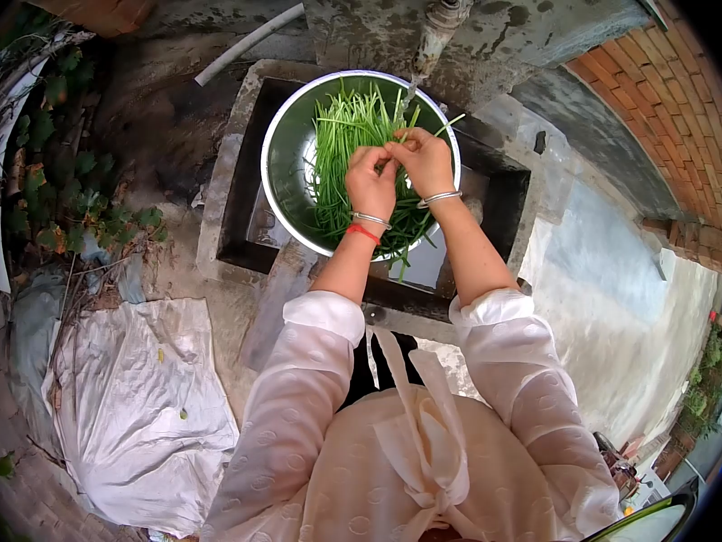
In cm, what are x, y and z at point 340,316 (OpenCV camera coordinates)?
(-2.4, 5.4, 33.2)

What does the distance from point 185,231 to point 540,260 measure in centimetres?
166.1

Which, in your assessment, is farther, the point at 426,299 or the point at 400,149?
the point at 426,299

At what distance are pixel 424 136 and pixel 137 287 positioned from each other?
148.9 centimetres

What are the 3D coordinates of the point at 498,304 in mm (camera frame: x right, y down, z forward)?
(159, 38, 291)

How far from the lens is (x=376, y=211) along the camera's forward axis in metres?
0.37

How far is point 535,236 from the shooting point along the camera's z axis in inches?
41.41

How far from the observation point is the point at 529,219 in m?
0.60

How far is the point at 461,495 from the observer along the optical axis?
157 mm

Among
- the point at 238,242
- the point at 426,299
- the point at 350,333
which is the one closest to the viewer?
the point at 350,333

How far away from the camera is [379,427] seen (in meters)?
0.25

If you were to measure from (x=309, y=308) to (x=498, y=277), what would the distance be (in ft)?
0.77

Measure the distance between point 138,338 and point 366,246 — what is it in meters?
1.52

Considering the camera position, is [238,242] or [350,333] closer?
[350,333]

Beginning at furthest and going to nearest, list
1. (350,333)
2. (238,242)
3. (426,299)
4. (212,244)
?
(426,299), (238,242), (212,244), (350,333)

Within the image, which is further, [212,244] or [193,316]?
[193,316]

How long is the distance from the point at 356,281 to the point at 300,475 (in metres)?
0.24

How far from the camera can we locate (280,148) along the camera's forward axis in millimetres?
443

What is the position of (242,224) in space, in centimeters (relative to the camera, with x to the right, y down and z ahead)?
(-31.9, -12.8, 69.9)

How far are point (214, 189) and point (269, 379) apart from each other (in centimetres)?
46.3

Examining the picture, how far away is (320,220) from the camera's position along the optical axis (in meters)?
0.53

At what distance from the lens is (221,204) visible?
559 mm

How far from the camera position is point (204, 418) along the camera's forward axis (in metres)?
1.22
